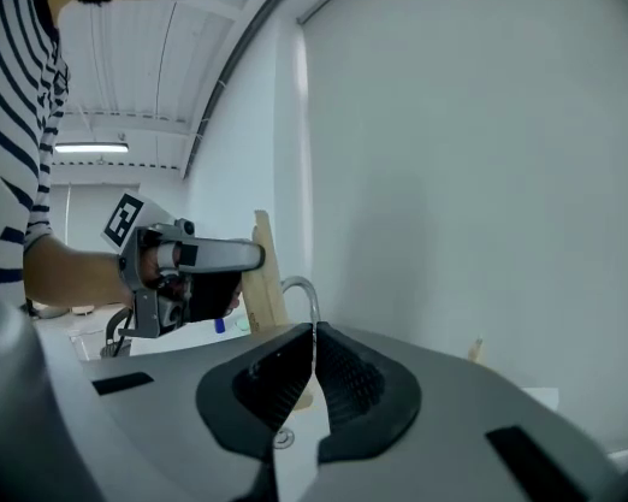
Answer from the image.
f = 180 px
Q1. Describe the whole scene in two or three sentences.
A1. A gripper with black ribbed fingers is in the foreground, with a curved metal piece rising just behind its tips. On the left, a person is holding a grey handheld device with a black-and-white square marker on it, next to a flat piece of light wood. The room has pale walls and a white ceiling.

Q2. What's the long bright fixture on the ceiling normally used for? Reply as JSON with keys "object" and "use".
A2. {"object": "ceiling light", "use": "lighting the room"}

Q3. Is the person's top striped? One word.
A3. Yes

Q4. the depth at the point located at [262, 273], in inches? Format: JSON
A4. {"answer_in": 7}

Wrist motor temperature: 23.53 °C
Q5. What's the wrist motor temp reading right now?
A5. 23.53 °C

